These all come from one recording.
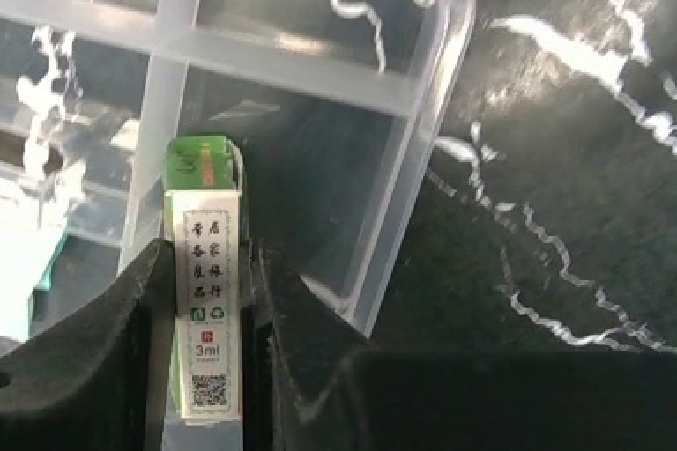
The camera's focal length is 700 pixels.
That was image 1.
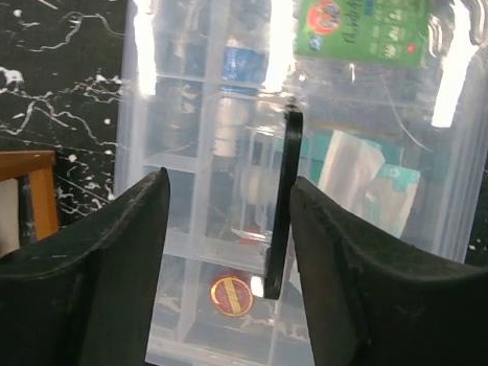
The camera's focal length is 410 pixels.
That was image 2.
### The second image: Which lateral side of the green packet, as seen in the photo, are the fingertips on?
Left

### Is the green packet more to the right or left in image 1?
Left

